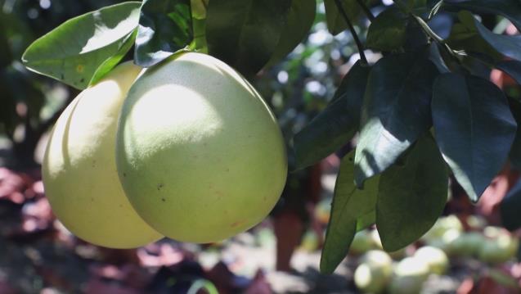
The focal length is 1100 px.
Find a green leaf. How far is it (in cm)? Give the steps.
Pixel: (392, 110)
Edge pixels: (361, 186), (420, 52)
Span in the image = sqrt((420 - 361)^2 + (186 - 52)^2) = 146 px
Physical span: about 11.3 cm
Depth = focal length * physical span / span in the image = 1100 * 11.3 / 146 = 85.1 cm
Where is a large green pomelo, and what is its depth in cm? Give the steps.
Pixel: (199, 151)
Edge pixels: (165, 61), (229, 236)
Span in the image = sqrt((229 - 165)^2 + (236 - 61)^2) = 186 px
Physical span: about 14.9 cm
Depth = focal length * physical span / span in the image = 1100 * 14.9 / 186 = 88.1 cm
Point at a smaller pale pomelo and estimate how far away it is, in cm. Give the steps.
Pixel: (92, 167)
Edge pixels: (89, 88), (97, 244)
Span in the image = sqrt((97 - 89)^2 + (244 - 88)^2) = 156 px
Physical span: about 13.9 cm
Depth = focal length * physical span / span in the image = 1100 * 13.9 / 156 = 98.0 cm
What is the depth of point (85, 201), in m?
0.97
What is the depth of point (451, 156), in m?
0.80
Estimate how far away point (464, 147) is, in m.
0.81
